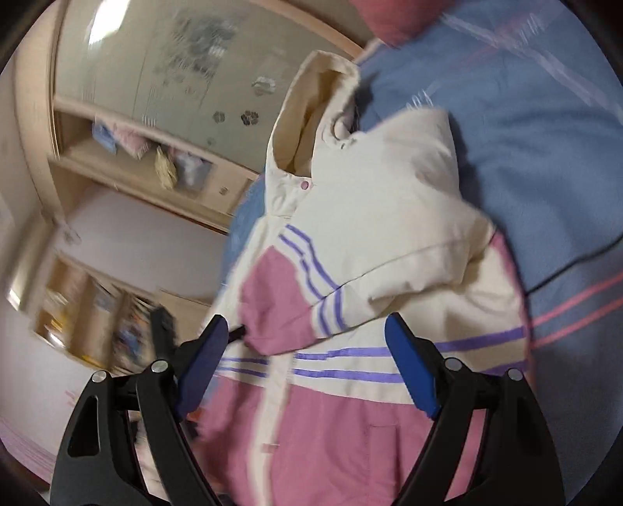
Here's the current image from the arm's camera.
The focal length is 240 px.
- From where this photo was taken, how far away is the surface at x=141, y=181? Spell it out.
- four feet
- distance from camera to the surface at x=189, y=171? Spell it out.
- four feet
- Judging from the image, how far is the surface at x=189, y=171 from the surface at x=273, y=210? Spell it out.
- four feet
